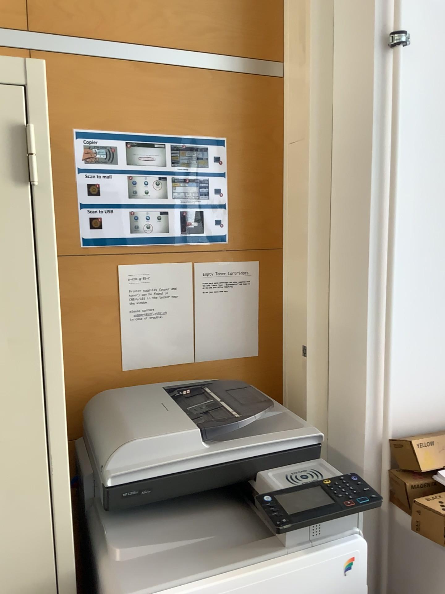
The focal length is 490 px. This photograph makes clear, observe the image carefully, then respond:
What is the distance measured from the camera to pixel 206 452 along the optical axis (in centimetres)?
100

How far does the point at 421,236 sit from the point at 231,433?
660 mm

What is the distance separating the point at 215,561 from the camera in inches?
34.1

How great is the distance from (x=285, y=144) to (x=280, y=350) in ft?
1.90

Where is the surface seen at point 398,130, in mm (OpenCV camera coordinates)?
(417, -377, 1162)

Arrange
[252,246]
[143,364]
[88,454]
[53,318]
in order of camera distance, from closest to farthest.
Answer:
1. [53,318]
2. [88,454]
3. [143,364]
4. [252,246]

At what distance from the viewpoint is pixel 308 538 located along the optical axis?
0.93 meters

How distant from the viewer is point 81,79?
124cm

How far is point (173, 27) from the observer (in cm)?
133

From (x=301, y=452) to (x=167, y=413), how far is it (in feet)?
1.01

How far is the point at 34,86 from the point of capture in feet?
2.45

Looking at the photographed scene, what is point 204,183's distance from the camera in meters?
1.41

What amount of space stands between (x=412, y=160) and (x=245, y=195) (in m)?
0.48

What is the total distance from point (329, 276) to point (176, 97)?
0.64 m

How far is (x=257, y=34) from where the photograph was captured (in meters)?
1.42

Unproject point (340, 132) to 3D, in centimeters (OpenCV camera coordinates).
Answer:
(30, -40, 124)

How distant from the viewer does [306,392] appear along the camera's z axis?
1.37 m

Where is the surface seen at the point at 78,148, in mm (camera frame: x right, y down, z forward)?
(-365, -362, 1261)

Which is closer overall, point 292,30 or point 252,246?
point 292,30

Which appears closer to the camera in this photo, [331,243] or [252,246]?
[331,243]

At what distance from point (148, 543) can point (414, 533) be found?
617 millimetres

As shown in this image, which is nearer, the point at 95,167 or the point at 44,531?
the point at 44,531

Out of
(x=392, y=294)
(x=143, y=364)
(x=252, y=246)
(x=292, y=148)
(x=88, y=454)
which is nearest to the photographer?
(x=88, y=454)
